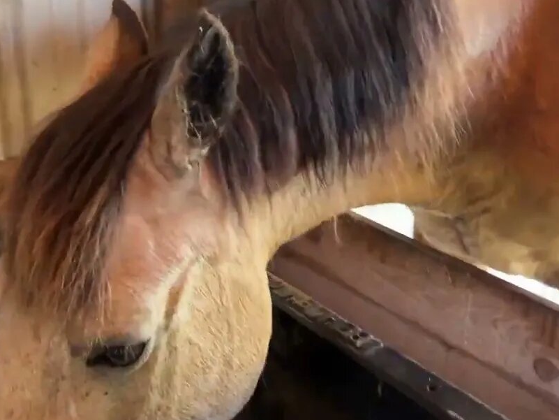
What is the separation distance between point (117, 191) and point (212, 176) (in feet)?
0.30

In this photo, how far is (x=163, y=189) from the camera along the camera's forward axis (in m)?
0.60

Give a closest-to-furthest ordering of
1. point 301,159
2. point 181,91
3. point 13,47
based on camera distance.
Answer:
point 181,91, point 301,159, point 13,47

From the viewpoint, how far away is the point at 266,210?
27.4 inches

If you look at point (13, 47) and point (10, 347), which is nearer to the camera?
point (10, 347)

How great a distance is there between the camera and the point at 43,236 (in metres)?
0.57

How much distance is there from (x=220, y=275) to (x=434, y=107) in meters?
0.29

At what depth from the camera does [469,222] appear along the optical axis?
0.97 metres

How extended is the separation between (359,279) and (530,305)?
22 cm

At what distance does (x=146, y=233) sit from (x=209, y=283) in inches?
3.2

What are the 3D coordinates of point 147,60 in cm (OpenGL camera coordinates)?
(-11, 13, -64)

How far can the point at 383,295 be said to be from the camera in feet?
3.21

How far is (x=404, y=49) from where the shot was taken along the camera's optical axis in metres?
0.72

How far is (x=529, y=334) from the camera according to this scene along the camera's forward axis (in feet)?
2.87

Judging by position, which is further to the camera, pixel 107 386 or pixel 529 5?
pixel 529 5

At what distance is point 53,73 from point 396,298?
606 millimetres

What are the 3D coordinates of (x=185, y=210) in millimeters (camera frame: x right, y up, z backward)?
(-76, 0, -617)

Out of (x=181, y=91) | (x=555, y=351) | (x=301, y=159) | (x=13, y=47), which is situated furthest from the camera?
(x=13, y=47)

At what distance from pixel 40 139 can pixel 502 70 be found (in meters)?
0.49

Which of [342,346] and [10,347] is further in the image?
[342,346]

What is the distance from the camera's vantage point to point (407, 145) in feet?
2.60

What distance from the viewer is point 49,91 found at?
1.15 m

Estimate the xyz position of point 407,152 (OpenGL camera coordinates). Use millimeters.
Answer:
(131, 59, -804)
